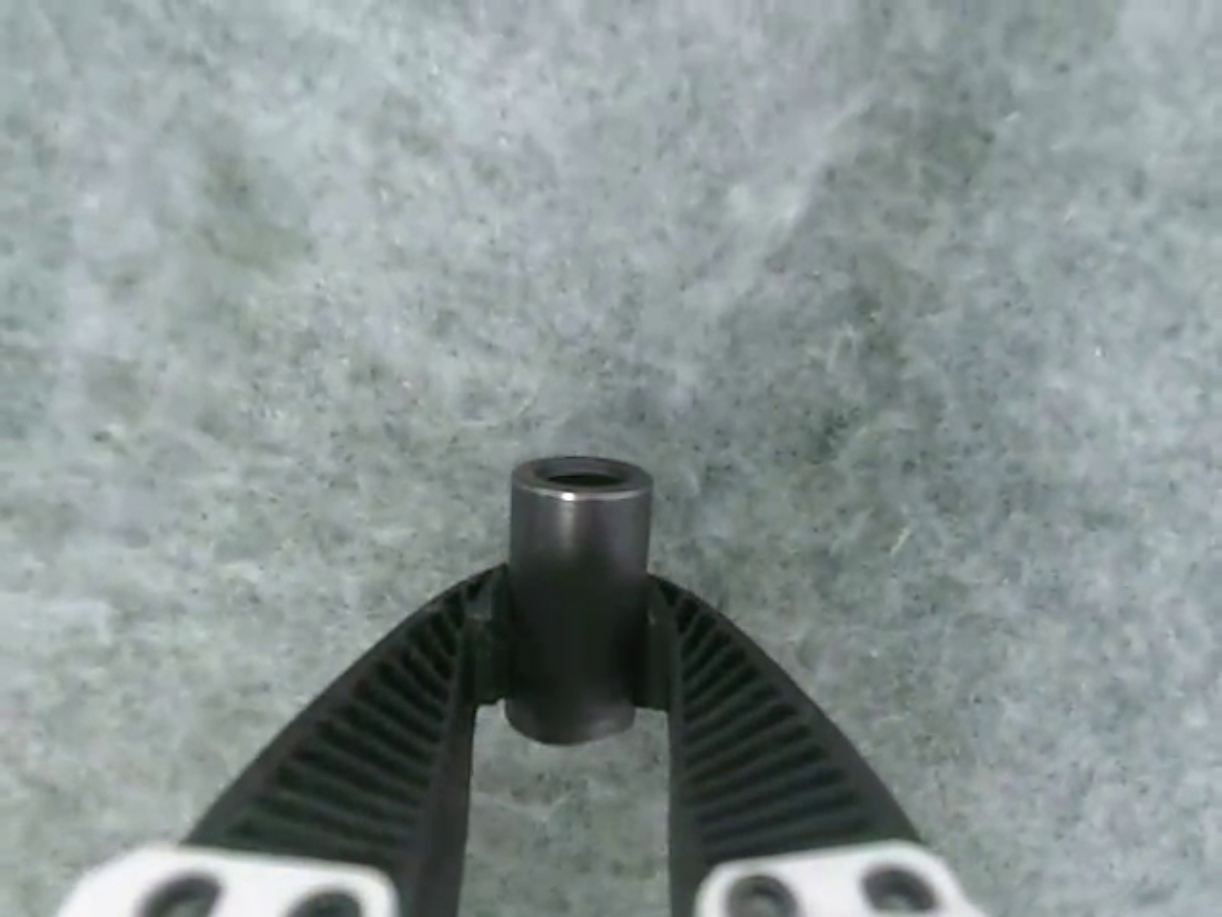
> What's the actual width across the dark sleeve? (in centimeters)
1.8
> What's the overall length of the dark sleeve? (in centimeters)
3.9
